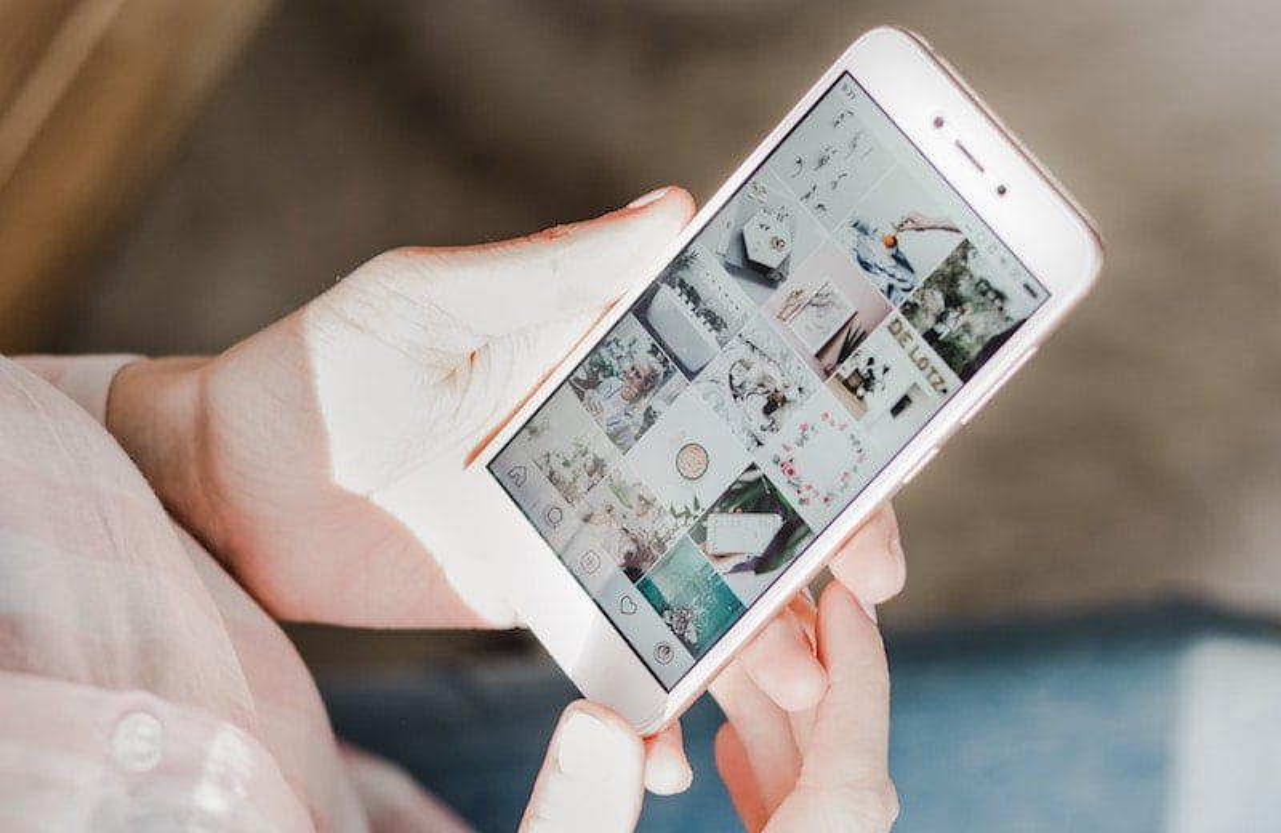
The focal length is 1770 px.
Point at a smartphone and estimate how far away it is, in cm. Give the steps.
Position in the image: (777, 375)
Edge pixels: (546, 644), (998, 125)
Apparent span = √((998 − 546)² + (644 − 125)²) = 688 px
Actual span ≈ 14.0 cm
Depth = focal length × actual span / apparent span = 1770 × 14.0 / 688 = 36.0 cm
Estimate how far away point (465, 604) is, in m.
0.415
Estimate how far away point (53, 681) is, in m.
0.304
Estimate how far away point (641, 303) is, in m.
0.373
